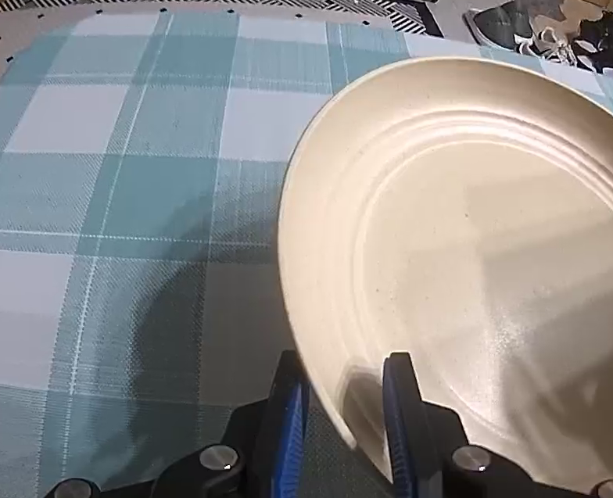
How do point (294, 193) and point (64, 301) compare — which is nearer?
point (294, 193)

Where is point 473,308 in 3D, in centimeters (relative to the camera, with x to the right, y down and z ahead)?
(6.4, 2.3, 17.6)

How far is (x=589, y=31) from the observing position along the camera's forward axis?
1.60 metres

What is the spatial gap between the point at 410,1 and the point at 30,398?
5.939 ft

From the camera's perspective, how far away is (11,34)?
1269 millimetres

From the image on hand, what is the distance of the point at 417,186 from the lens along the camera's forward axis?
0.611ft

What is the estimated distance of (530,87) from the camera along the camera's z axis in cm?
20.4

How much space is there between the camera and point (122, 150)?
31.8cm

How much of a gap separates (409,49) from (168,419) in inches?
15.82

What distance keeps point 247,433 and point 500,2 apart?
2.22 m

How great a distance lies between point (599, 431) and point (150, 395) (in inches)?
8.12

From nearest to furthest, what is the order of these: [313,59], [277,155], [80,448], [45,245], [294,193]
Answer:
[294,193] < [80,448] < [45,245] < [277,155] < [313,59]

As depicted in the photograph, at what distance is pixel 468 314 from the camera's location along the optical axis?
17.4 centimetres

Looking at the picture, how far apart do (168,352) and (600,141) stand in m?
0.25

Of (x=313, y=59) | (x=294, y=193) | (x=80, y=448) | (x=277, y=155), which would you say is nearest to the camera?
(x=294, y=193)

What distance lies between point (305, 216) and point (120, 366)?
0.14m

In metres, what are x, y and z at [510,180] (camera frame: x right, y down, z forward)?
(0.091, -0.031, 0.200)

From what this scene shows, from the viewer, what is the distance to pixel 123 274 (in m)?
0.26

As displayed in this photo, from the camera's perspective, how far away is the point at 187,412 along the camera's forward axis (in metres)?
0.22

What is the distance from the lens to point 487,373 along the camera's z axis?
16.5 centimetres

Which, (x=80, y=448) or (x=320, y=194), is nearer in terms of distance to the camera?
(x=320, y=194)

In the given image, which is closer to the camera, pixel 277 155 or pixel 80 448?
pixel 80 448

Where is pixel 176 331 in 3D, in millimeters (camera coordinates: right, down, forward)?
(-70, 44, 248)
